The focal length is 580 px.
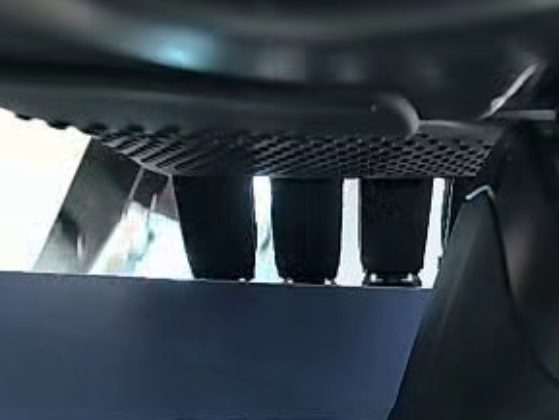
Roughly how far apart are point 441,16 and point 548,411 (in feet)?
0.126

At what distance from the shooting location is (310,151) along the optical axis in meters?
0.089

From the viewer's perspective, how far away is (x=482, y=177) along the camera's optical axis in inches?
2.55

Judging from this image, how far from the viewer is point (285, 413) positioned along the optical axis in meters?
0.094

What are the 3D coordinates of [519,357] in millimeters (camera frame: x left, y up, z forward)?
(-24, -15, 55)

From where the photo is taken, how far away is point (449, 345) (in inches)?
2.51

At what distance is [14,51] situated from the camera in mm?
61

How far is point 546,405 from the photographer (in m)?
0.054

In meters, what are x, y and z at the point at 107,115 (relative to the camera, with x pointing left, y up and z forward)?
(0.018, 0.010, 0.066)

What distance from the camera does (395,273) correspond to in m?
0.141

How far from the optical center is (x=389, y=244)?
0.133 m

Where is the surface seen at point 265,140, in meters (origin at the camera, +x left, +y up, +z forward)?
(0.002, 0.009, 0.083)

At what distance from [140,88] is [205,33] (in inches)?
0.40

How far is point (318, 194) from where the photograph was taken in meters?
0.124

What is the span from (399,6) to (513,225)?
0.023 meters
